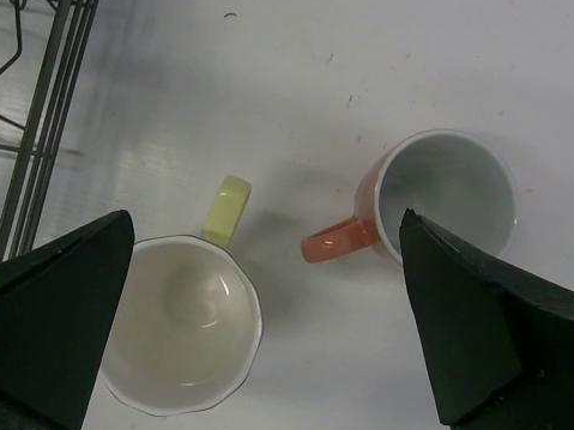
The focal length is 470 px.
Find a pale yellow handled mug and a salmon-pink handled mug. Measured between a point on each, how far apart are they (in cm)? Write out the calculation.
Pale yellow handled mug: at (185, 335), depth ≈ 31.5 cm
Salmon-pink handled mug: at (443, 174), depth ≈ 30.0 cm
Difference in the image plane ≈ 20.1 cm
Depth difference = 31.5 - 30.0 = 1.5 cm
Total distance = √(difference in the image plane² + depth difference²) = √(20.1² + 1.5²) = 20.2 cm
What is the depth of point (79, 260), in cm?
11.3
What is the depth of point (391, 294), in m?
0.342
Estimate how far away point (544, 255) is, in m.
0.357
